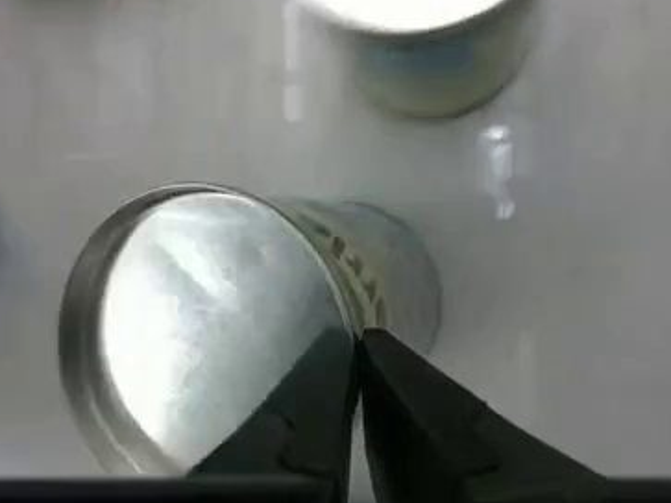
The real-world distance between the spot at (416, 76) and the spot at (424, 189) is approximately 61 mm.
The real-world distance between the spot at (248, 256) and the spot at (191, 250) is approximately 13 mm.
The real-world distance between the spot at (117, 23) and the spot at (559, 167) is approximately 177 mm.
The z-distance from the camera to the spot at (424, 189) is 217 mm.
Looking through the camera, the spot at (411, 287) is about 171 mm away.
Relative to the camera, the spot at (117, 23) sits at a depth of 234 mm.
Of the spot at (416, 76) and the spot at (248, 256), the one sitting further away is the spot at (416, 76).
